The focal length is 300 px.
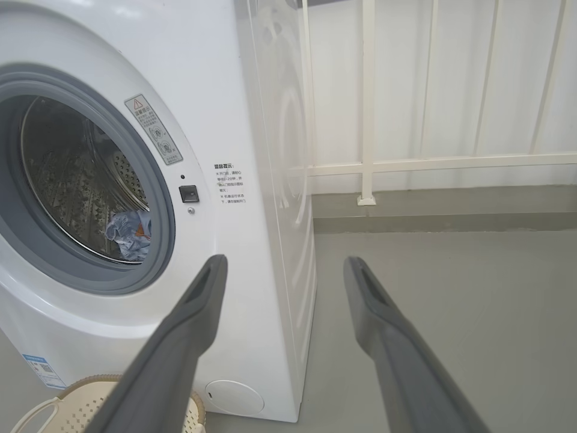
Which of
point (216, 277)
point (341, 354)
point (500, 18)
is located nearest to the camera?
point (216, 277)

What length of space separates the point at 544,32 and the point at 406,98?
45.3cm

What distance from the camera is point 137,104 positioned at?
0.328m

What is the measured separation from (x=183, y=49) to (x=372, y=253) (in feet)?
2.963

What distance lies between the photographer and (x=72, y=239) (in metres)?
0.530

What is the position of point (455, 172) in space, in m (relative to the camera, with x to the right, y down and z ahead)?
(0.697, -0.183, 1.272)

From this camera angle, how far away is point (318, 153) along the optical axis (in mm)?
1266

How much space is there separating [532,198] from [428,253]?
0.508 metres

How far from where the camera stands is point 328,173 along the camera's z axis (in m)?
1.246

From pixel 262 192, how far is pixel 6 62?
33.6 cm

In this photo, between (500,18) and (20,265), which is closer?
(20,265)

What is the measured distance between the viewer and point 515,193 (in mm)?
1198

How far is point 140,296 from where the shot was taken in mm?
455

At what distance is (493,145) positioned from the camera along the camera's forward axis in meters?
1.144

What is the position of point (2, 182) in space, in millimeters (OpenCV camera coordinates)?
(-450, -55, 438)

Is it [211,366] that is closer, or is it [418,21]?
[211,366]

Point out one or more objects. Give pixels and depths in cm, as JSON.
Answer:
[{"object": "white railing", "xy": [463, 159], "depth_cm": 115.8}]

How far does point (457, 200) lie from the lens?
1.195 m
